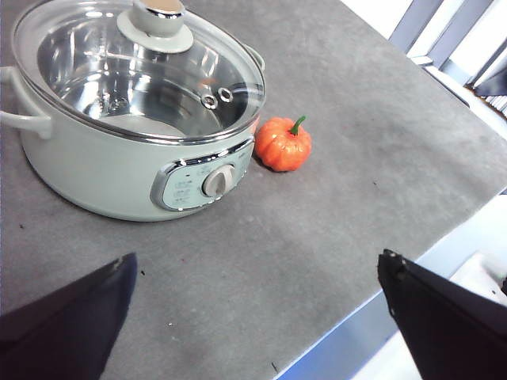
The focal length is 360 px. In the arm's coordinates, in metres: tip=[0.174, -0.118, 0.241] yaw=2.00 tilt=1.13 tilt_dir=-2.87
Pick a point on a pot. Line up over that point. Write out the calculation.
Pot: pixel (104, 169)
Going straight down, the gripper lands: below the image
Gap right in the image ≈ -0.099 m
Gap up in the image ≈ 0.163 m
Image right, in the arm's axes = (cos(yaw), sin(yaw)) = (cos(2.00), sin(2.00)) = (-0.416, 0.909)
Image up, in the arm's axes = (-sin(yaw), cos(yaw)) = (-0.909, -0.416)
Move = gap right × image right + gap up × image up = -0.099 × (-0.416, 0.909) + 0.163 × (-0.909, -0.416) = (-0.107, -0.158) m
New position = tip + move = (0.174, -0.118) + (-0.107, -0.158) = (0.067, -0.276) m
Length of the move = √((-0.107)² + (-0.158)²) = 0.191 m
Already lined up (within 0.02 m)? 0.191 ≥ 0.02, so no
